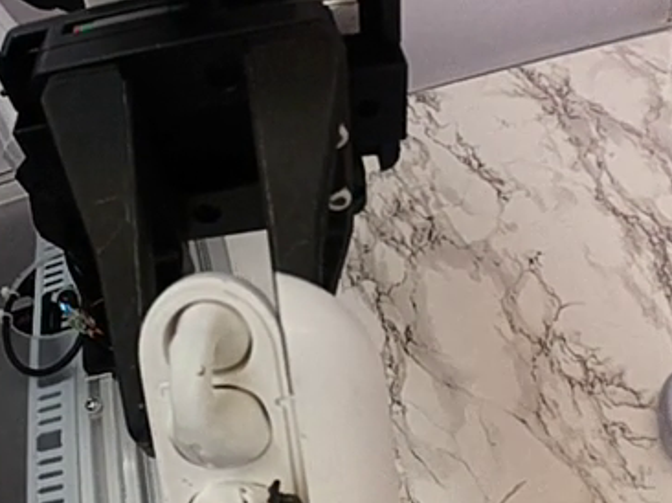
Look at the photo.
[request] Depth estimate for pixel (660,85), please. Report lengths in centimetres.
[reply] 60.3
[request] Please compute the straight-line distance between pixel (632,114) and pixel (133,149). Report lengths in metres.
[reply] 0.577
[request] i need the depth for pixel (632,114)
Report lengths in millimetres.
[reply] 574
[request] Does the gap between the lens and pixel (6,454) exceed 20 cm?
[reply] yes
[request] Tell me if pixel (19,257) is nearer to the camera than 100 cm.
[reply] yes
